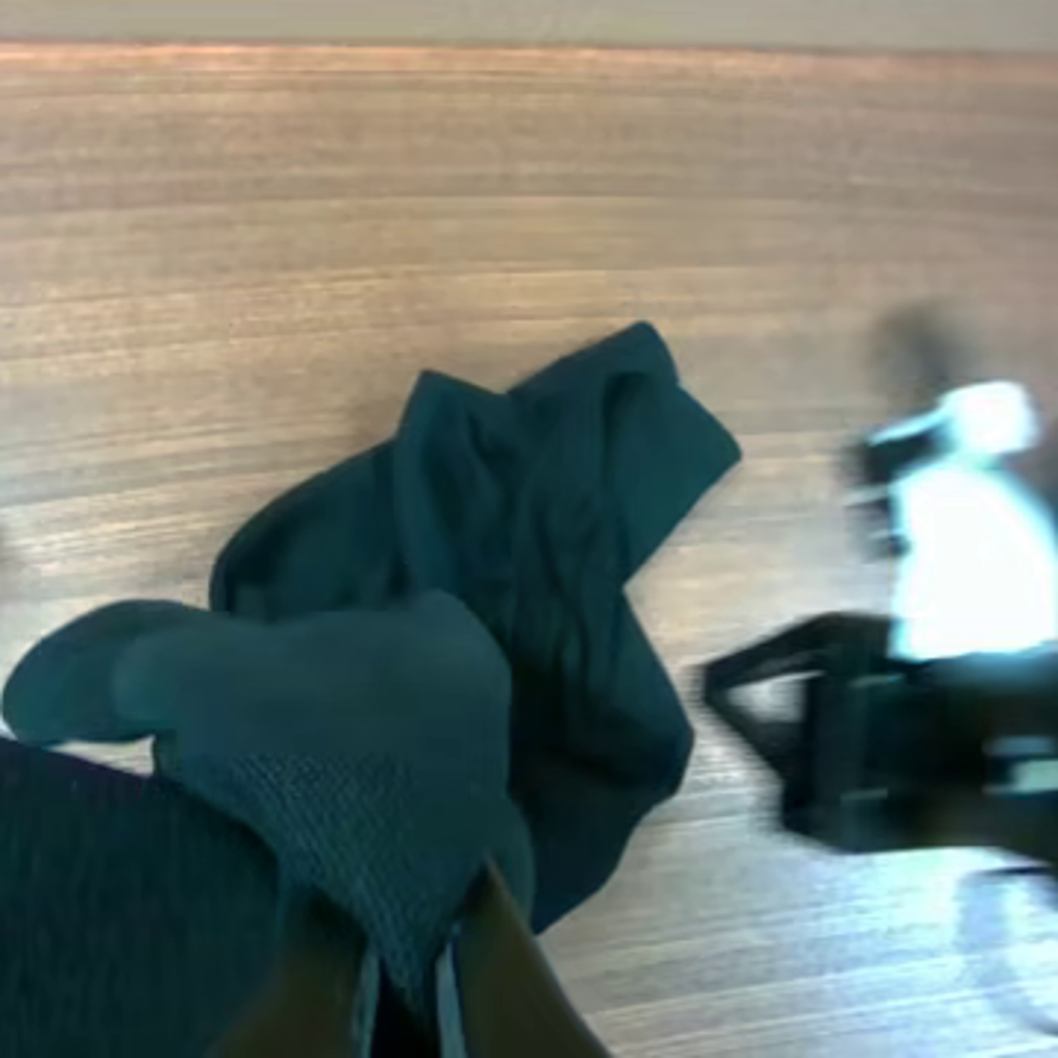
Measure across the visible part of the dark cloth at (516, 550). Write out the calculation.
Actual size ≈ 17.0 cm
Edge pixels: (398, 432), (687, 721)
Size in the image = √((687 − 398)² + (721 − 432)²) = 409 px
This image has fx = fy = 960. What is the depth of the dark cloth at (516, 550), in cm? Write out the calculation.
Distance from the camera = focal length × actual size ÷ size in the image = 960 × 17.0 ÷ 409 = 39.9 cm
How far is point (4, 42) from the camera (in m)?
0.460
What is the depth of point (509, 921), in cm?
7.2
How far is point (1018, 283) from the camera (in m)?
0.506
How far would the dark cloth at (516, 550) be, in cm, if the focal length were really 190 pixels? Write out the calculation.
Distance from the camera = focal length × actual size ÷ size in the image = 190 × 17.0 ÷ 409 = 7.9 cm
